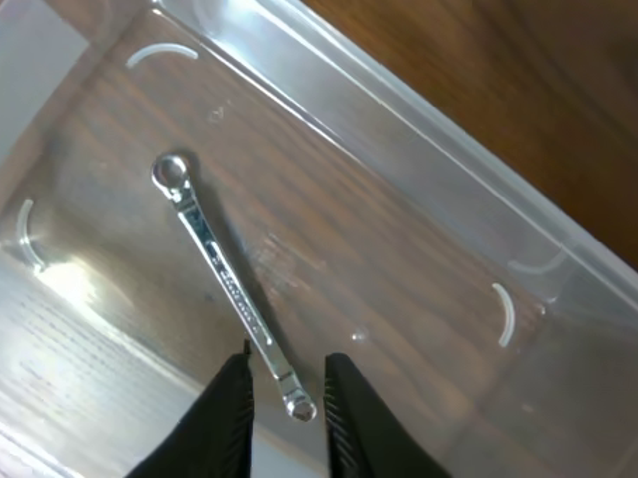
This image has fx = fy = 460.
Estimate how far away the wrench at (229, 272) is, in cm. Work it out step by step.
Physical span ≈ 17.5 cm
Edge pixels: (162, 156), (313, 418)
Span in the image = √((313 − 162)² + (418 − 156)²) = 302 px
Depth = focal length × physical span / span in the image = 460 × 17.5 / 302 = 26.7 cm
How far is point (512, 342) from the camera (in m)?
0.276
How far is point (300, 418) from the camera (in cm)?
26.8
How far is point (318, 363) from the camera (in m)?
0.267
